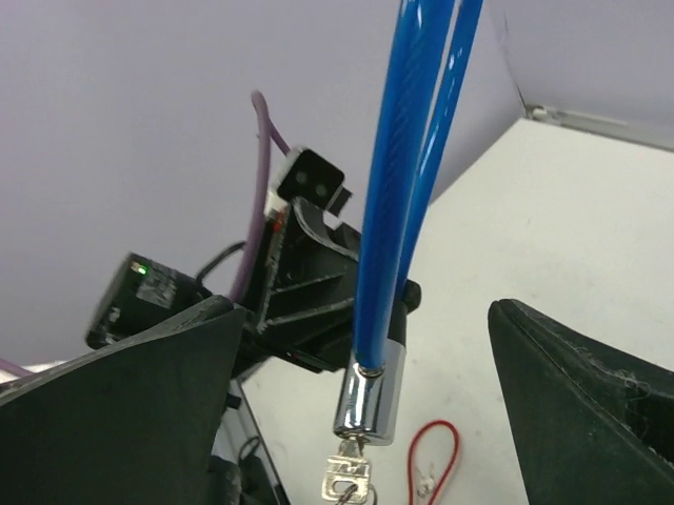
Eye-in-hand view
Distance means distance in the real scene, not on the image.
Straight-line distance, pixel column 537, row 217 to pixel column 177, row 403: 65cm.
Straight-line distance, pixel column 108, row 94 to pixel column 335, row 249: 48cm.
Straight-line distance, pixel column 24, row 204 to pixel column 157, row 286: 39cm.
